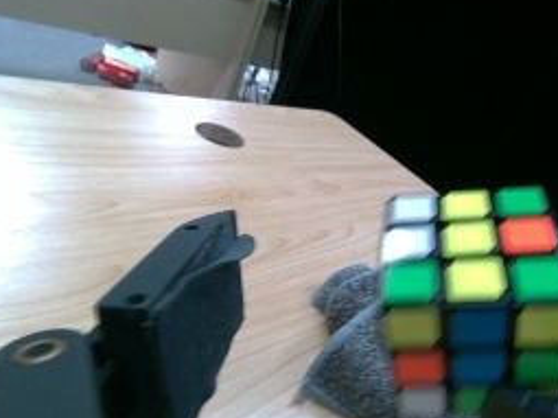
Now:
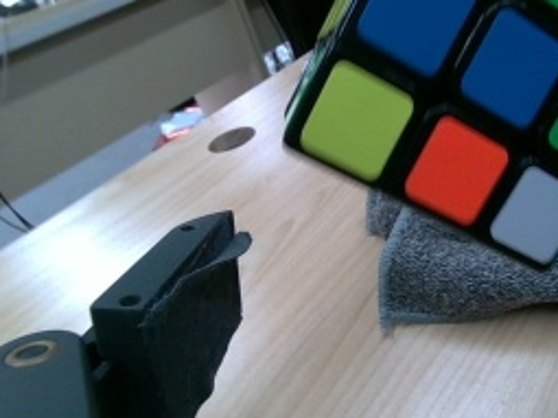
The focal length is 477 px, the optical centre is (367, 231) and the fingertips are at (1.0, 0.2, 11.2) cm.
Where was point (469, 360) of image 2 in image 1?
out of view
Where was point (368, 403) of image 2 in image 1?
out of view
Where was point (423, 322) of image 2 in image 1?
[331, 409]
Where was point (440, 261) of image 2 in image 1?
[380, 370]
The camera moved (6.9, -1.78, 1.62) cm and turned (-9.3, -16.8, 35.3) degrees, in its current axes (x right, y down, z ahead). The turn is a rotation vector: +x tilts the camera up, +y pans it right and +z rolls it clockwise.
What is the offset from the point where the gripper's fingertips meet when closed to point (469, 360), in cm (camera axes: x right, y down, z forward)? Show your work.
Match in image 1: out of view, so can't triangulate
Estimated depth ≈ 21.2 cm
Right of the camera = (x − centre x) × depth / focal length = (469 − 367) × 21.2 / 477 = 4.5 cm
Down from the camera = (y − centre y) × depth / focal length = (360 − 231) × 21.2 / 477 = 5.7 cm
From the fingertips = (right, down, depth) − fingertips = (4.5, 5.7, 21.2) − (1.0, 0.2, 11.2) = (3.5, 5.5, 10.0) cm
Between the fingers? no
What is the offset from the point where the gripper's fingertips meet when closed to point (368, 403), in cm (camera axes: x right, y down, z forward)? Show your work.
Match in image 1: out of view, so can't triangulate
Estimated depth ≈ 20.7 cm
Right of the camera = (x − centre x) × depth / focal length = (368 − 367) × 20.7 / 477 = 0.0 cm
Down from the camera = (y − centre y) × depth / focal length = (403 − 231) × 20.7 / 477 = 7.5 cm
From the fingertips = (right, down, depth) − fingertips = (0.0, 7.5, 20.7) − (1.0, 0.2, 11.2) = (-1.0, 7.3, 9.5) cm
Between the fingers? no
